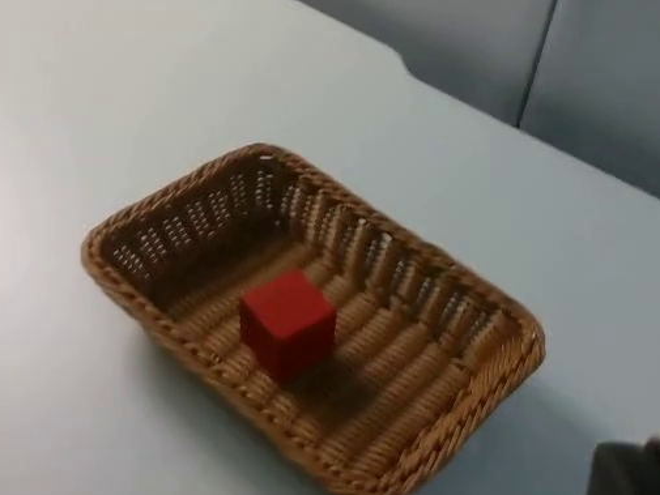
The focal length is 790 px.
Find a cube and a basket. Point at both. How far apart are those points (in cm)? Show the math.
Cube: at (288, 324), depth: about 53.4 cm
Basket: at (520, 341), depth: about 51.9 cm
Offset across the image: about 15.3 cm
Depth offset = 53.4 - 51.9 = 1.5 cm
Straight-line distance = sqrt(offset across the image^2 + depth offset^2) = sqrt(15.3^2 + 1.5^2) = 15.4 cm
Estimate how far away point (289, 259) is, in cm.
64.0
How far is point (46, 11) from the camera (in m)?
0.830
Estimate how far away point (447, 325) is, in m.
0.583
